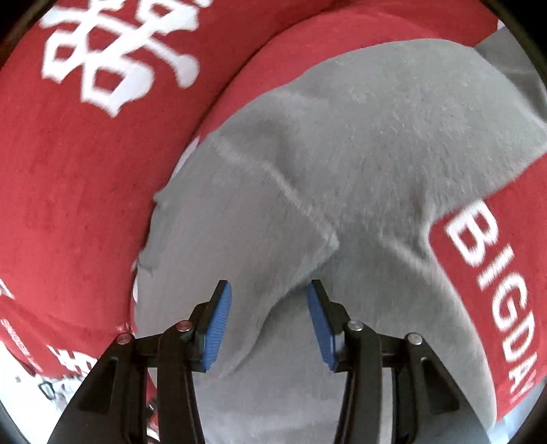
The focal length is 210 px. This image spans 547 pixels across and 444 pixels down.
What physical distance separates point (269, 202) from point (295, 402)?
0.474 feet

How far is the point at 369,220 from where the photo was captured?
105 millimetres

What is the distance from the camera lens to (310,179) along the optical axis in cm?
12.6

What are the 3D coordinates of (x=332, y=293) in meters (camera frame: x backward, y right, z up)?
(-0.115, 0.036, -0.034)

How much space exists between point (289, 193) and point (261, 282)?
0.060 meters

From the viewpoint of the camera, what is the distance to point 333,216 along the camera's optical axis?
117 mm

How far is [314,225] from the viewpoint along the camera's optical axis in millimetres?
119

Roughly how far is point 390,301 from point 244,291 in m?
0.094

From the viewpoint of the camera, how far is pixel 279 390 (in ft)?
0.403

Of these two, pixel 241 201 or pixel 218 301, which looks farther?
pixel 241 201

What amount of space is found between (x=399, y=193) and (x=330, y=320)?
0.074 metres

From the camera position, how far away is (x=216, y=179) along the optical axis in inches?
7.06

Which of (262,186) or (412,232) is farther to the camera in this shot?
(262,186)

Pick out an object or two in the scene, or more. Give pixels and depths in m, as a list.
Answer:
- garment (359, 143): 0.110 m

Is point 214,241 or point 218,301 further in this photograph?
point 214,241

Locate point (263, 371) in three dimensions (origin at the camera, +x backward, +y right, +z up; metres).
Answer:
(-0.132, -0.005, -0.101)

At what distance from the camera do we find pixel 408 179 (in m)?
0.093

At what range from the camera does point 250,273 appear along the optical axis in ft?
0.465
